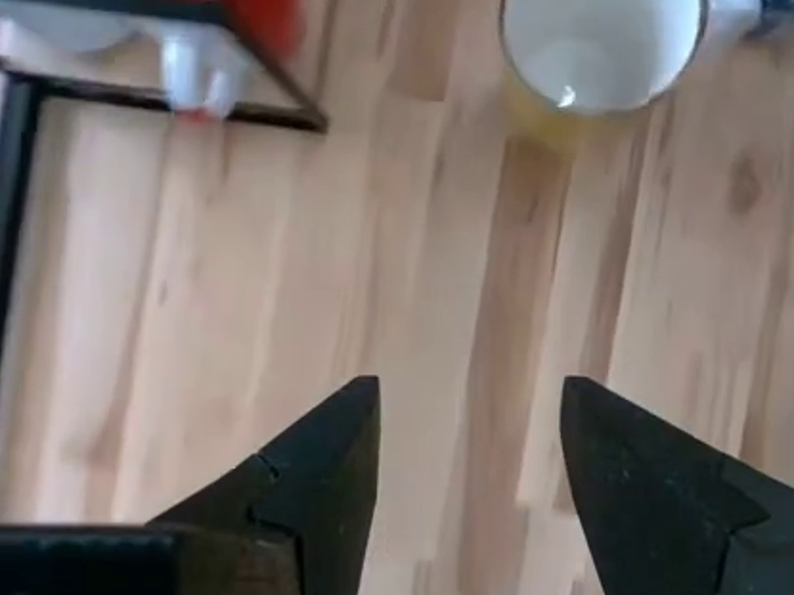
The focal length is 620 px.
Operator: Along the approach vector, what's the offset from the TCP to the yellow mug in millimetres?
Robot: 224 millimetres.
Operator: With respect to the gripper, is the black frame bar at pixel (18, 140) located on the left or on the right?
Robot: Left.
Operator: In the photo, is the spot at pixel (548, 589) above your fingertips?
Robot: No.
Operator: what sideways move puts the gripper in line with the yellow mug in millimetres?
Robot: 79 millimetres right.
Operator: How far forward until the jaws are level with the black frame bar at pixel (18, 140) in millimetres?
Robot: 329 millimetres.
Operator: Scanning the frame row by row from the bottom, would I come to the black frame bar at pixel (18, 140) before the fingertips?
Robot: No.
